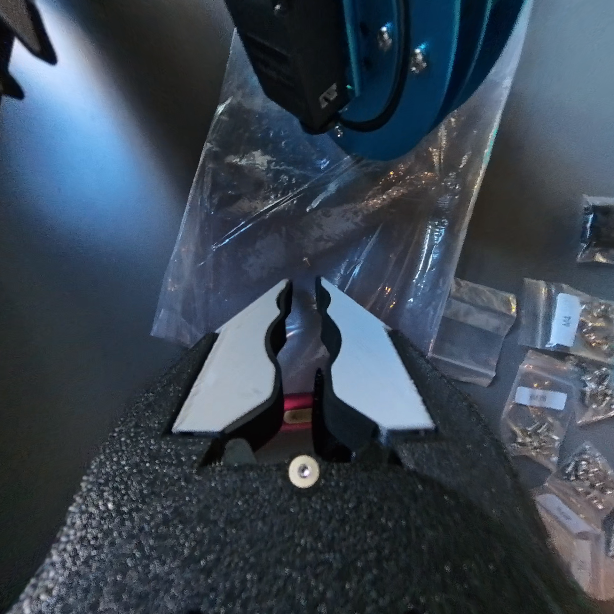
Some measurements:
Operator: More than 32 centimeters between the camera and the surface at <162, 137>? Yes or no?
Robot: No.
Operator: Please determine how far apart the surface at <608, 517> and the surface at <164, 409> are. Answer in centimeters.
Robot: 24.9 centimeters
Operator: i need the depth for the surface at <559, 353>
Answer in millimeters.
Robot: I'd estimate 152 millimeters.
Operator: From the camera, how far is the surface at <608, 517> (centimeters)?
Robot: Somewhere near 15.1 centimeters.
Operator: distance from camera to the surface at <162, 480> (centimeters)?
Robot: The surface at <162, 480> sits about 5.3 centimeters away.
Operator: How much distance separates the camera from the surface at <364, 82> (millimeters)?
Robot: 104 millimeters, roughly.
